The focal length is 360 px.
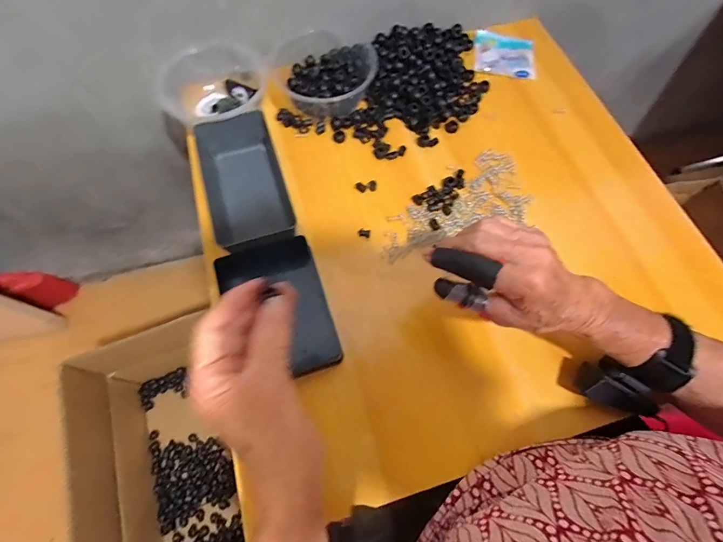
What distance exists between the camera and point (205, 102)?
1.669 feet

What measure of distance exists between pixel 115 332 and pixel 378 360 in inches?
34.25

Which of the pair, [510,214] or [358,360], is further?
[510,214]

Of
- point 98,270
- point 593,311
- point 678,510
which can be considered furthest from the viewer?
point 98,270

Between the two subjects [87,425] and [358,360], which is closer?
[358,360]

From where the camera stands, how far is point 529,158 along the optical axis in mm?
492

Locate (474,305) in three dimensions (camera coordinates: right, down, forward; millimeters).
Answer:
(96, 30, 309)

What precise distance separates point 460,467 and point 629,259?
1.066ft

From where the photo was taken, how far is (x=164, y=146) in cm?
64.5

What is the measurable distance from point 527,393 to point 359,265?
22.8 centimetres

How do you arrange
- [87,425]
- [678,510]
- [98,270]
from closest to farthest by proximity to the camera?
[678,510] → [87,425] → [98,270]

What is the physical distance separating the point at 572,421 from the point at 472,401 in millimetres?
99

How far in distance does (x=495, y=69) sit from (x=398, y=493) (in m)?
0.60

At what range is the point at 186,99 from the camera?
52.7 centimetres

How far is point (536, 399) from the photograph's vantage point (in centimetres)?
37.7

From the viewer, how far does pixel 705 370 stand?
305 mm

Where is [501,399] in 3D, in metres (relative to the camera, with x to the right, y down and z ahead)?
(0.146, 0.134, 0.378)

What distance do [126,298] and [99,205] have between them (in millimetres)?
312

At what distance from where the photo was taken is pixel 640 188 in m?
0.48

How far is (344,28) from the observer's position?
575mm

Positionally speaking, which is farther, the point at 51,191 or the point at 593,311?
the point at 51,191

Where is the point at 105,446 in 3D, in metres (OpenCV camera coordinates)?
(-0.444, 0.304, 0.631)

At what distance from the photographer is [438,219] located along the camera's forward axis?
0.45m
